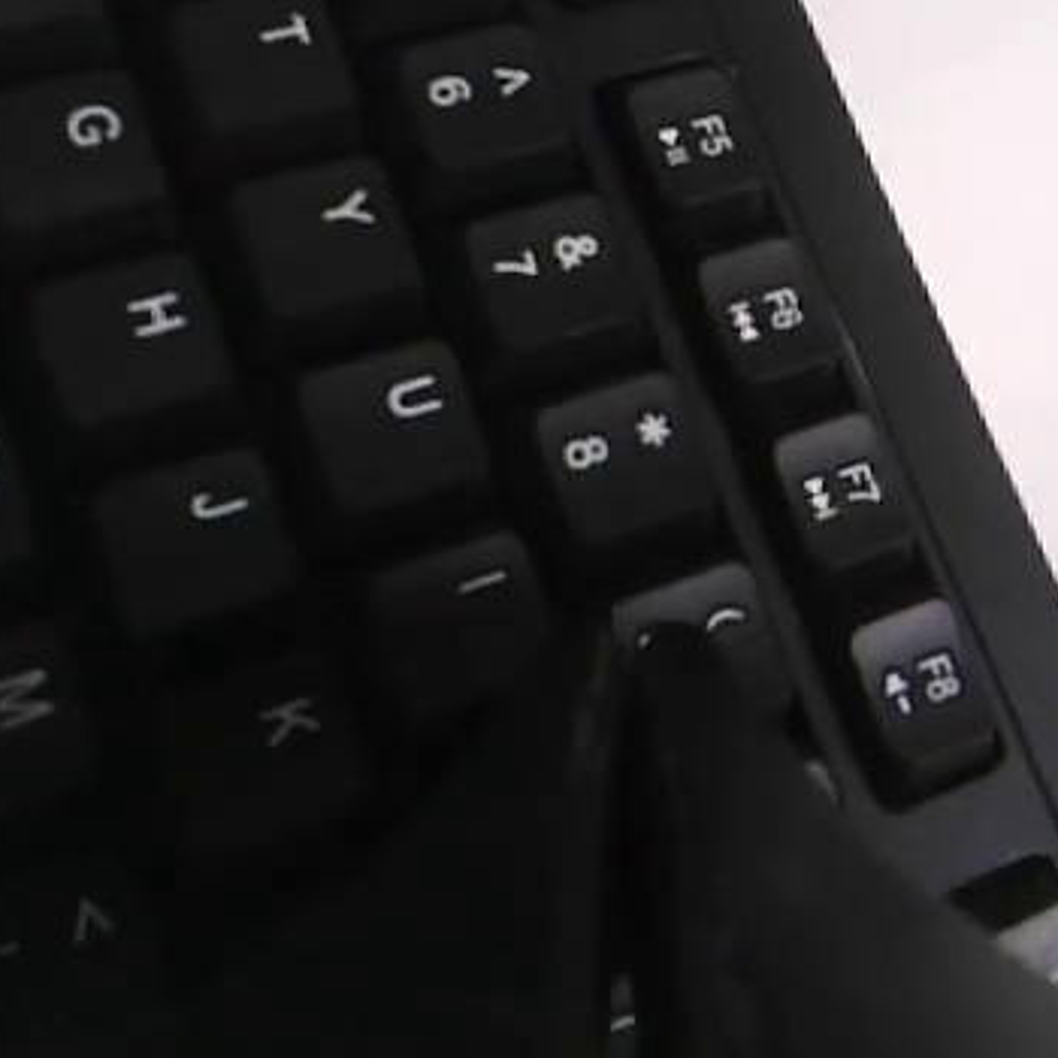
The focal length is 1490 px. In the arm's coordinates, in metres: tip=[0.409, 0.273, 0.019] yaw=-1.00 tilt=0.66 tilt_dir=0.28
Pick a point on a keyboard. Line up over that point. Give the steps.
Keyboard: pixel (270, 237)
Going straight down, the gripper lands at: (597, 812)
Offset right in the image ≈ -0.031 m
Offset up in the image ≈ 0.051 m
Image right, in the arm's axes = (cos(yaw), sin(yaw)) = (cos(-1.00), sin(-1.00)) = (0.540, -0.841)
Image up, in the arm's axes = (-sin(yaw), cos(yaw)) = (0.841, 0.540)
Move = offset right × image right + offset up × image up = -0.031 × (0.540, -0.841) + 0.051 × (0.841, 0.540) = (0.026, 0.054) m
New position = tip + move = (0.409, 0.273) + (0.026, 0.054) = (0.435, 0.327) m
Distance to move = √(0.026² + 0.054²) = 0.060 m
Lined up before moving (within 0.02 m)? 0.060 ≥ 0.02, so no
